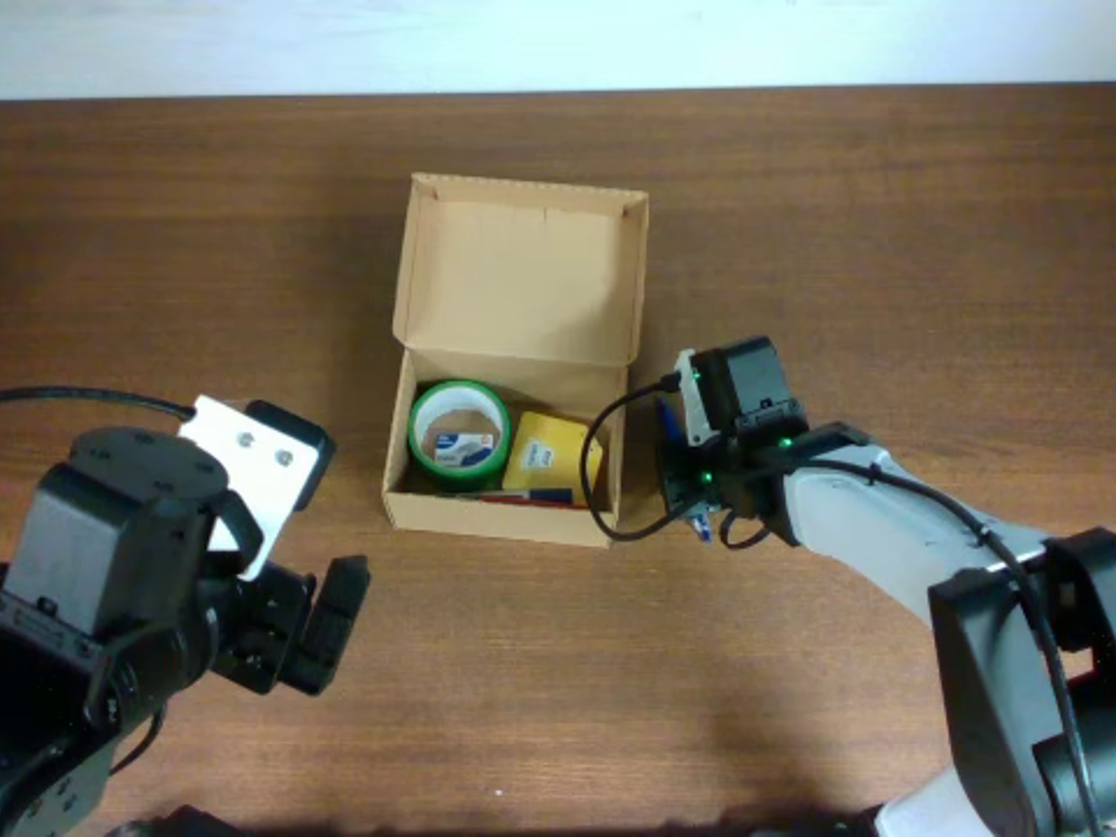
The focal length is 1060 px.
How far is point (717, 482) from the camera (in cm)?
80.0
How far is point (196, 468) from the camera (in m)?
0.41
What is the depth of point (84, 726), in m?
0.38
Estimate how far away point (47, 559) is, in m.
0.37
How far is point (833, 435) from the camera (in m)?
0.69
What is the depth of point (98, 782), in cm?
37.9
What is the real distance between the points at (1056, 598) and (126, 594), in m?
0.42
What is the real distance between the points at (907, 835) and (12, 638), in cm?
53.1
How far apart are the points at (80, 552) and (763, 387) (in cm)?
49.4
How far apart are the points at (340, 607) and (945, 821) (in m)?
0.36
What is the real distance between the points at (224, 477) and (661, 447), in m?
0.50
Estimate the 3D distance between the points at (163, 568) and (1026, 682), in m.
0.36
